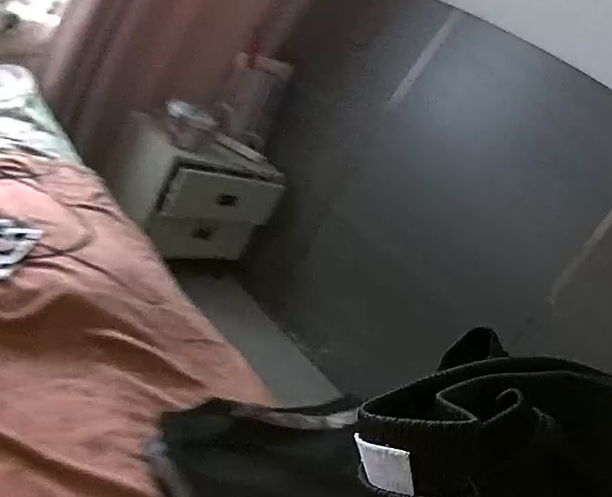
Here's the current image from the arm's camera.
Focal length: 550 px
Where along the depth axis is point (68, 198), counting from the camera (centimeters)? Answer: 89.9 centimeters
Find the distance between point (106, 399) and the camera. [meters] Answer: 0.562 meters
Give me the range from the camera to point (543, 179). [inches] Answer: 49.6 inches
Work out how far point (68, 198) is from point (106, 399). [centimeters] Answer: 46.7 centimeters
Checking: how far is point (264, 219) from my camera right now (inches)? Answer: 68.3 inches
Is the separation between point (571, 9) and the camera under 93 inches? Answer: yep
